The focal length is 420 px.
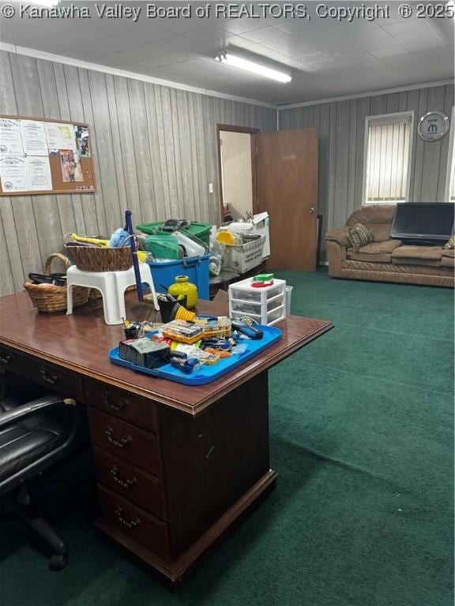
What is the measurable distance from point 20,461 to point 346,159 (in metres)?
6.13

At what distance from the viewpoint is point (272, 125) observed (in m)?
6.80

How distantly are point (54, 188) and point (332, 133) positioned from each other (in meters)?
4.37

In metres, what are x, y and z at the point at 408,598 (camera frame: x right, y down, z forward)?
(0.60, 0.99, 1.39)

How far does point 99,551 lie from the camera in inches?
63.5

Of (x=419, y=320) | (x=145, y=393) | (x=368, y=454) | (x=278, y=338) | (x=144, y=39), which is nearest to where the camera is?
(x=145, y=393)

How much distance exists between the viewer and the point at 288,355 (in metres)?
1.46

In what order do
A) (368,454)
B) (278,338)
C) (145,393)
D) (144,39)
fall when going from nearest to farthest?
(145,393) < (278,338) < (368,454) < (144,39)

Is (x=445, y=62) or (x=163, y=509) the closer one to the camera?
(x=163, y=509)

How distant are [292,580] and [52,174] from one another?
3.61 m

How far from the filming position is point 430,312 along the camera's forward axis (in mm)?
4316

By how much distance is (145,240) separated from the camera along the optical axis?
3662 millimetres

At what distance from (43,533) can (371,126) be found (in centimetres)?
636

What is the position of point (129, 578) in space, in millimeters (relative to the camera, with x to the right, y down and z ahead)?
(-351, 985, 1492)

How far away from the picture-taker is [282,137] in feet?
20.6

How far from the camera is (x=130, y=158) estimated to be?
4.45 metres

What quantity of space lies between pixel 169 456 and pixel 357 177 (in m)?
5.90

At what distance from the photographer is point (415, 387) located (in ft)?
9.12

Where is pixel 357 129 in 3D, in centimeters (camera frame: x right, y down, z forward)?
(191, -256, 615)

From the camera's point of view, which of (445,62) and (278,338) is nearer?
(278,338)

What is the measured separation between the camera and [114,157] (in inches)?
169

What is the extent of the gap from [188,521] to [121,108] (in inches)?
159

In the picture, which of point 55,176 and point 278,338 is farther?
point 55,176
